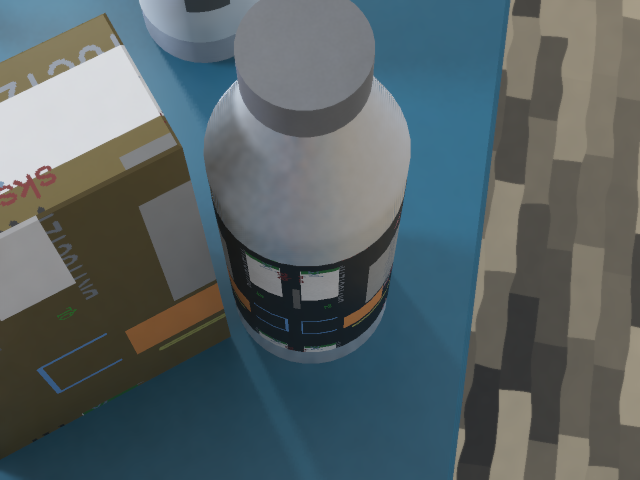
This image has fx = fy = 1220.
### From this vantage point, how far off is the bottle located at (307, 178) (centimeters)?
28.0 cm

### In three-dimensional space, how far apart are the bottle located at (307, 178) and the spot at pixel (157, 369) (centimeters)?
13.9 cm

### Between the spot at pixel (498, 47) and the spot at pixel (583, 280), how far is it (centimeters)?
89.0 cm

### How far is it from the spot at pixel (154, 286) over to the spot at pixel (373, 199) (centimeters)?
7.2 cm

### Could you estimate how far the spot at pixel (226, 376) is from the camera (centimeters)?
40.4 cm

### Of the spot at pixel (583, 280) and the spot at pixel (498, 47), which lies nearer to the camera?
The spot at pixel (498, 47)

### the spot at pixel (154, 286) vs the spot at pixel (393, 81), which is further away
The spot at pixel (393, 81)

